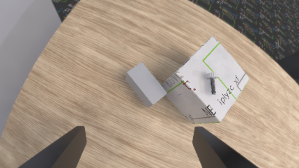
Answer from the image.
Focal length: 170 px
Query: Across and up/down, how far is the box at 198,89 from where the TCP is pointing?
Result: right by 7.1 cm, up by 1.9 cm
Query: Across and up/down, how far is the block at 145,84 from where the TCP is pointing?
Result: right by 0.8 cm, up by 1.4 cm
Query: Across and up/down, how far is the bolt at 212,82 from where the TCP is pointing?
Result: right by 8.8 cm, up by 2.8 cm
